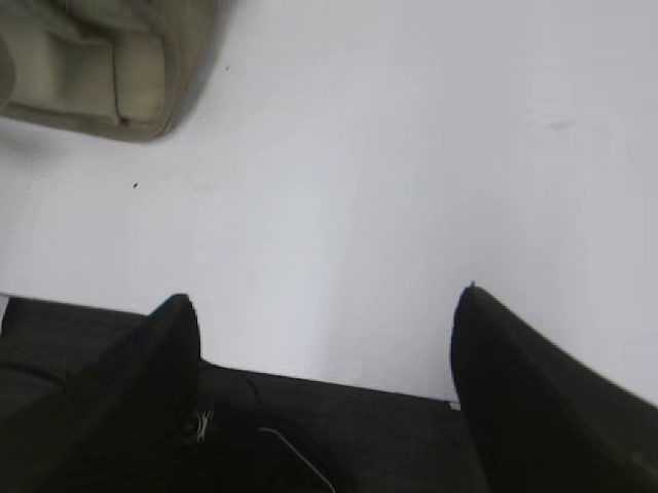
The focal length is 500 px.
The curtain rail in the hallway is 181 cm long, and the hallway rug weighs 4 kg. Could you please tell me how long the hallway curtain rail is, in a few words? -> 181 cm
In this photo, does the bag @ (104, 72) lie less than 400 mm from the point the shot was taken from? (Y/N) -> Y
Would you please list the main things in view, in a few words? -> White surface, khaki item, dark gripper fingers, thin cable
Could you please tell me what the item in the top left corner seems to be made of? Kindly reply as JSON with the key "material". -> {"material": "fabric"}
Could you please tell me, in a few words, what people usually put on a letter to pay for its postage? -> A postage stamp
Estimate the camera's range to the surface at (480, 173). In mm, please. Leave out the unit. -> 269
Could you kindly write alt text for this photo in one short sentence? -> A mostly empty white surface seen between two dark gripper fingers, with a khaki item in the corner.
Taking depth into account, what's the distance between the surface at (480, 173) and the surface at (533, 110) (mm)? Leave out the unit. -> 47
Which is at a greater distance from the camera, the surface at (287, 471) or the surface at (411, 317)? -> surface at (287, 471)
